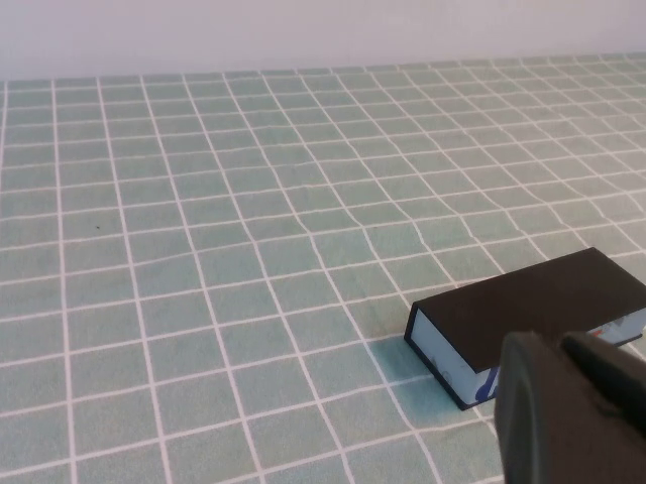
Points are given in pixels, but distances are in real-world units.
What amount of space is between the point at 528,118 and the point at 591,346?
657 millimetres

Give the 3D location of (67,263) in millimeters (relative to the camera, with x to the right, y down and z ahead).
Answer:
(-187, 10, 454)

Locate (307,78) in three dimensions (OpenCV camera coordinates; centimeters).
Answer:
(-1.5, -21.2, 75.0)

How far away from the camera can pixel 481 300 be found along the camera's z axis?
0.397 m

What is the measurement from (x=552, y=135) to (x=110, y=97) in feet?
1.597

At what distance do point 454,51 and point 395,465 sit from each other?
63.7 centimetres

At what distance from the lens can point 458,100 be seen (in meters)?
0.733

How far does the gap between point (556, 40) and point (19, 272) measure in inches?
30.04

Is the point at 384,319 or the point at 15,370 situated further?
the point at 384,319

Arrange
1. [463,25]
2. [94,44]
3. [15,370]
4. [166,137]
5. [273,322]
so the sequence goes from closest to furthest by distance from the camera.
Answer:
1. [15,370]
2. [273,322]
3. [166,137]
4. [94,44]
5. [463,25]

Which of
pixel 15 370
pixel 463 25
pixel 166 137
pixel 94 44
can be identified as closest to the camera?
pixel 15 370

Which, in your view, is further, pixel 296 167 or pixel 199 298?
pixel 296 167

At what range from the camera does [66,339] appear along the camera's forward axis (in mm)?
398

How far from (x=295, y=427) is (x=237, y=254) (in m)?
0.163

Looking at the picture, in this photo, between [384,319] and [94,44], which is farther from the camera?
[94,44]

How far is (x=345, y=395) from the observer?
0.378 metres

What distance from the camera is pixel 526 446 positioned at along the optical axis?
91mm

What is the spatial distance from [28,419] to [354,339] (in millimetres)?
204

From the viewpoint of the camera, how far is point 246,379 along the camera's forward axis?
0.383 metres

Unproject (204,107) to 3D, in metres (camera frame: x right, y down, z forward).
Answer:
(-0.125, -0.156, 0.666)

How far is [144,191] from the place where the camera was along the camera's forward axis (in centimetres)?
53.5

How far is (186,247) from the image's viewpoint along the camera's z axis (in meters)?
0.479

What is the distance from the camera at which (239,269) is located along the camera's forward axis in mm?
464
